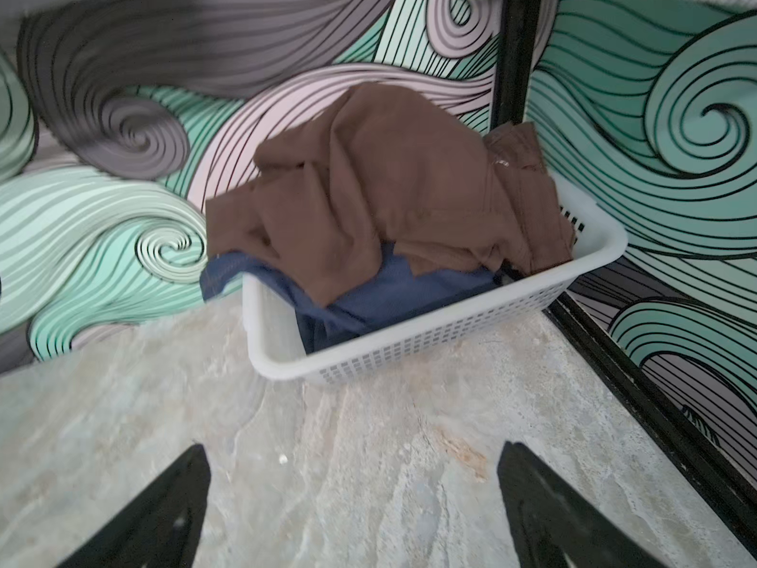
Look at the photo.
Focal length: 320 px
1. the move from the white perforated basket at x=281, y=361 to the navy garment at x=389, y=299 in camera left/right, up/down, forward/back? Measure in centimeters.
Right 10.0cm, up 4.9cm, forward 3.5cm.
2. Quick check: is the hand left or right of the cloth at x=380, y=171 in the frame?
Left.
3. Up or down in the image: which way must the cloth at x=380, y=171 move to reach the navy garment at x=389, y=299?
Down.
